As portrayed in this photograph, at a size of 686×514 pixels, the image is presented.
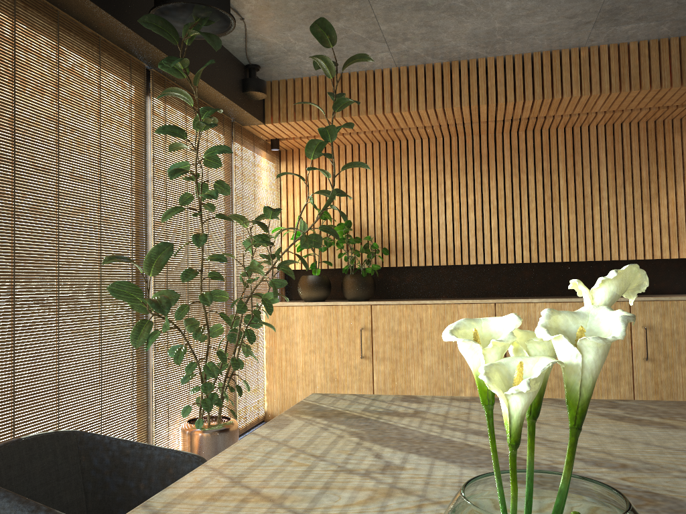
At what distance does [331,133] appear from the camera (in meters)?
4.10

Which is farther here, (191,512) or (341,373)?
(341,373)

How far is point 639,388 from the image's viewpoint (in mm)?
5496

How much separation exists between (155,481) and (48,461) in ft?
1.26

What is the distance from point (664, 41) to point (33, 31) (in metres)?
4.84

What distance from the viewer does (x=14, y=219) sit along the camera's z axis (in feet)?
9.97

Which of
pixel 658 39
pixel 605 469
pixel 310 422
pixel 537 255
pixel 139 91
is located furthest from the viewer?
pixel 537 255

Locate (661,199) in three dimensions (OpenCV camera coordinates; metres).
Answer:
(3.26, -0.59, 6.07)

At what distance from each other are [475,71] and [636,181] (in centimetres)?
214

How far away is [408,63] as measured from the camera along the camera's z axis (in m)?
5.52

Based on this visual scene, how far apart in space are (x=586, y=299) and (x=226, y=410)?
4.95 metres

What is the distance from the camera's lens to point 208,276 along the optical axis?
425 centimetres

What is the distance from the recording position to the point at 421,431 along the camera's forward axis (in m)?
2.10

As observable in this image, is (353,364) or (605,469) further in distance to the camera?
(353,364)

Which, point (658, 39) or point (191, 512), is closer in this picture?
point (191, 512)

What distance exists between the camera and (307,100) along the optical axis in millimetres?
5804

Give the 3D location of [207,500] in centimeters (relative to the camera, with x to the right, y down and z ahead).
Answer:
(-33, 60, 146)

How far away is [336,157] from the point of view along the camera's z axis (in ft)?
22.6

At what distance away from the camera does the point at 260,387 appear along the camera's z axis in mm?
6246

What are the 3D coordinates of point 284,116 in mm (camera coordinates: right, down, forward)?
(-578, -1390, 5857)

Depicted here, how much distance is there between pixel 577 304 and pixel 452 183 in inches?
77.8

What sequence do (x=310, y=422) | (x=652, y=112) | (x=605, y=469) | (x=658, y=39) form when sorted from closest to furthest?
1. (x=605, y=469)
2. (x=310, y=422)
3. (x=658, y=39)
4. (x=652, y=112)

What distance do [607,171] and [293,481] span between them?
5.67m
